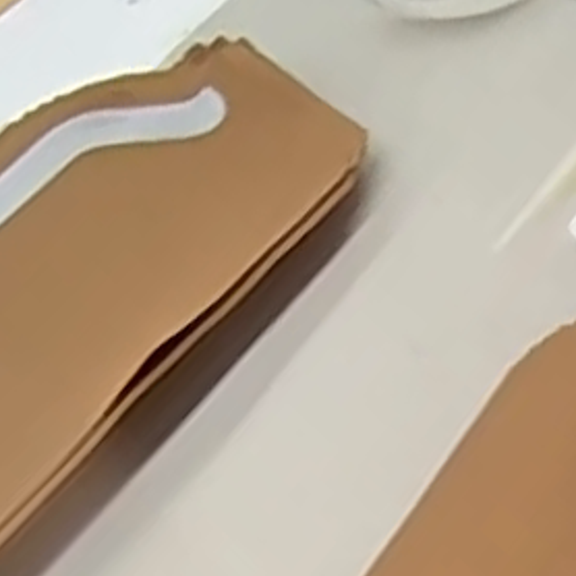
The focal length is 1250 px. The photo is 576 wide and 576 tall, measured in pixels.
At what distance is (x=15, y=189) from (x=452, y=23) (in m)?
0.203

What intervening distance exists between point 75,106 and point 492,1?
19.3cm

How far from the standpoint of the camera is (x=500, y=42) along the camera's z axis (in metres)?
0.534

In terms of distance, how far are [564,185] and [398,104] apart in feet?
0.501

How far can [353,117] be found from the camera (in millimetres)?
513

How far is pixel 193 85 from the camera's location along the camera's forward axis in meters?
0.495

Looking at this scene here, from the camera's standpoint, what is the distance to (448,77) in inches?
20.55

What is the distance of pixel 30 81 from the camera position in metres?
0.550

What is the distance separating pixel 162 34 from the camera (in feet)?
1.868

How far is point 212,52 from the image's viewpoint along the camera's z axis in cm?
50.2

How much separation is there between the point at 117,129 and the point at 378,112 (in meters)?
0.108

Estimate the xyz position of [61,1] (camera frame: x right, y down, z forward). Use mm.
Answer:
(-106, -134, 583)

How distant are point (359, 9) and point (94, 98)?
135mm

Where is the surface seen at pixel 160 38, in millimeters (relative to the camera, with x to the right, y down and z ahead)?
(-58, -114, 568)

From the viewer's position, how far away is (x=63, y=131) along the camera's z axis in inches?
18.74

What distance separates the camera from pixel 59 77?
1.813 feet

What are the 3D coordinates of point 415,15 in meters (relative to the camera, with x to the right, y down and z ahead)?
(0.056, -0.121, 0.546)
